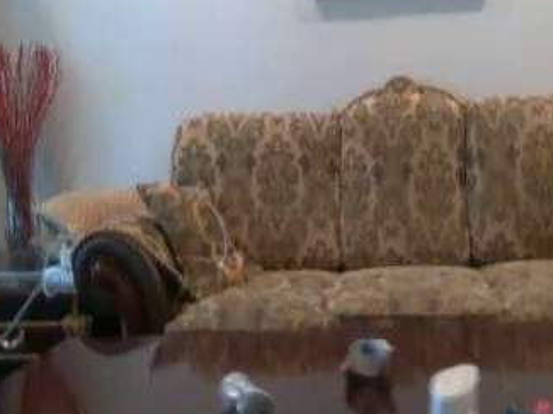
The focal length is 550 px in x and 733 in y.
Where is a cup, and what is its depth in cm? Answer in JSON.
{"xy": [453, 409], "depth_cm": 74.7}
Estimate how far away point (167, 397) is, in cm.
102.4
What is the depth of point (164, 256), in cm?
187.0
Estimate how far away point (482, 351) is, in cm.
114.6
